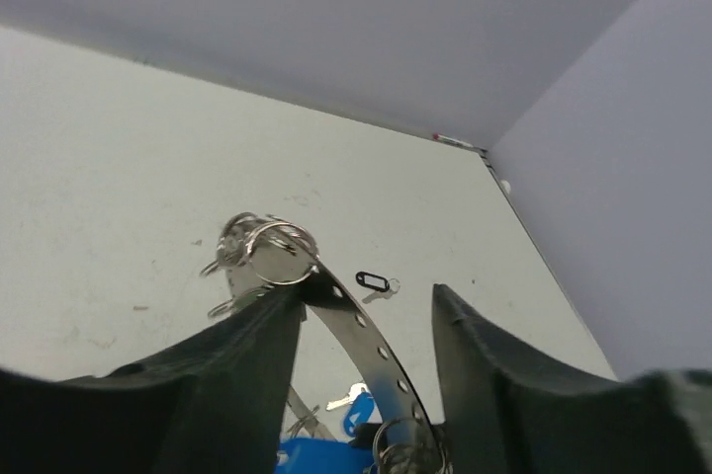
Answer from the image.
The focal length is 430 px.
How far is the blue tag at (360, 412) from my fingertips, in centimetres? A rough figure will do.
The blue tag at (360, 412) is 32 centimeters away.
